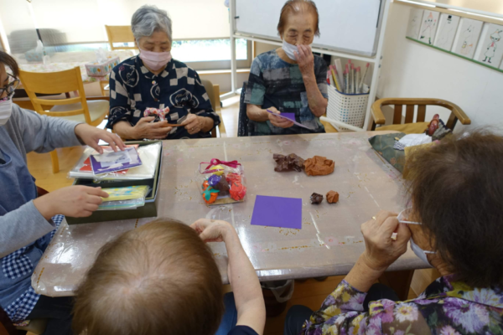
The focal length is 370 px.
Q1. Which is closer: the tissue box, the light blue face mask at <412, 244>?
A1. light blue face mask

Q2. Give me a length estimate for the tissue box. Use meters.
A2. 0.22

